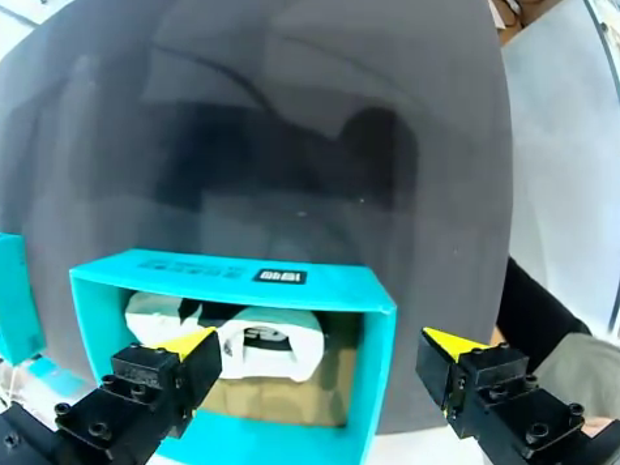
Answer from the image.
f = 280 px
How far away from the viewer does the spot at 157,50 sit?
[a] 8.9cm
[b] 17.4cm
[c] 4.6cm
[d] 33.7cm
d
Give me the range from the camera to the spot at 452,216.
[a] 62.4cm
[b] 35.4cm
b
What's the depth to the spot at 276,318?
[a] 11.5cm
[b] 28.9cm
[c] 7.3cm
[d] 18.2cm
b
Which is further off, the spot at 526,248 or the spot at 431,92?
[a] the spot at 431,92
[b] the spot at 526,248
b
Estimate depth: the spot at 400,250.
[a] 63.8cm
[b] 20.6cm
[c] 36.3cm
c
